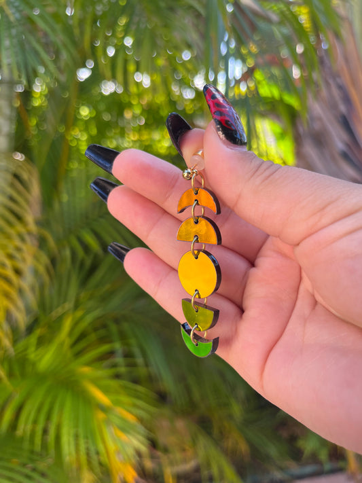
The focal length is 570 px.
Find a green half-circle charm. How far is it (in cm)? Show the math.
Location: (201, 342)
Opposite edges: (181, 331), (213, 352)
Size in pixels = sqrt((213 - 181)^2 + (352 - 331)^2) = 38 px
Real size ≈ 1.6 cm
Distance = focal length * real size / size in pixels = 570 * 1.6 / 38 = 24.0 cm
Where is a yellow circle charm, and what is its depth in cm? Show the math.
Location: (200, 273)
Opposite edges: (186, 253), (212, 293)
Size in pixels = sqrt((212 - 186)^2 + (293 - 253)^2) = 48 px
Real size ≈ 1.9 cm
Distance = focal length * real size / size in pixels = 570 * 1.9 / 48 = 22.6 cm
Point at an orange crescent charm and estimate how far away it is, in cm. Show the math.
Location: (200, 198)
Opposite edges: (180, 199), (218, 200)
Size in pixels = sqrt((218 - 180)^2 + (200 - 199)^2) = 38 px
Real size ≈ 1.5 cm
Distance = focal length * real size / size in pixels = 570 * 1.5 / 38 = 22.5 cm
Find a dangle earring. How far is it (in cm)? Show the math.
Location: (200, 262)
Opposite edges: (197, 152), (200, 356)
Size in pixels = sqrt((200 - 197)^2 + (356 - 152)^2) = 204 px
Real size ≈ 8.1 cm
Distance = focal length * real size / size in pixels = 570 * 8.1 / 204 = 22.6 cm
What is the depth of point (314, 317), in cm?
21.9
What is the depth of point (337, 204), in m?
0.203
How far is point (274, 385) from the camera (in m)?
0.218
